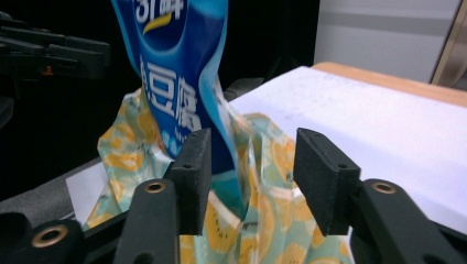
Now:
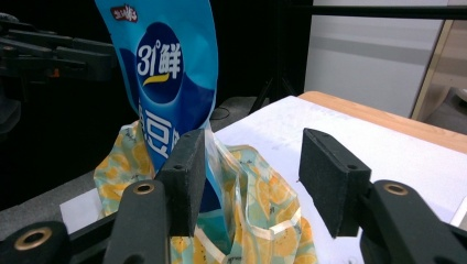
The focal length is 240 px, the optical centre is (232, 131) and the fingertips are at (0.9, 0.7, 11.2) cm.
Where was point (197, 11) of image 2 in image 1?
out of view
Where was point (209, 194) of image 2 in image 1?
[222, 152]
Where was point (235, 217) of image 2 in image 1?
[249, 181]
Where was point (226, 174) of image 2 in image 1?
[238, 138]
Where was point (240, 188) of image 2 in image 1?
[254, 151]
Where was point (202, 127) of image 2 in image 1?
[209, 65]
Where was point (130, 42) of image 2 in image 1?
out of view
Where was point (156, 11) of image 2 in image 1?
out of view
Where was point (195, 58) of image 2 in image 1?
out of view
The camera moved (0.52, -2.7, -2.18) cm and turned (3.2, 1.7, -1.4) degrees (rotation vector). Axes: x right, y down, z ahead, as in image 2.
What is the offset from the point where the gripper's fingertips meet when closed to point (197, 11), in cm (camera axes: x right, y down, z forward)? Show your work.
Match in image 1: out of view, so can't triangulate
Estimated depth: about 15.0 cm
Right of the camera = (x - centre x) * depth / focal length = (197 - 232) * 15.0 / 240 = -2.2 cm
Down from the camera = (y - centre y) * depth / focal length = (11 - 131) * 15.0 / 240 = -7.5 cm
Offset = (right, down, depth) - fingertips = (-2.2, -7.5, 15.0) - (0.9, 0.7, 11.2) = (-3.1, -8.2, 3.8) cm
Between the fingers? no
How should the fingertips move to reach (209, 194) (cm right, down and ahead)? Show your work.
Match in image 1: (222, 152)
Lens distortion: small
Without the rotation = (222, 152) rotated by (-3.2, -1.7, 1.4) degrees = (214, 165)
Disparity in y = 165 - 194 = -29 px
Pixels from centre = 165 - 131 = 34 px
Depth = (focal length * move down - pixels from centre * move ahead) / disparity = (240 * (-2.7) - 34 * (-2.18)) / (-29) = (-648 - (-74.12)) / (-29) = -573.88 / (-29) = 19.8 cm
Right of the camera = (x - centre x) * depth / focal length = (209 - 232) * 19.8 / 240 = -1.9 cm
Down from the camera = (y - centre y) * depth / focal length = (194 - 131) * 19.8 / 240 = 5.2 cm
Offset = (right, down, depth) - fingertips = (-1.9, 5.2, 19.8) - (0.9, 0.7, 11.2) = (-2.8, 4.5, 8.6) cm
Between the fingers? no
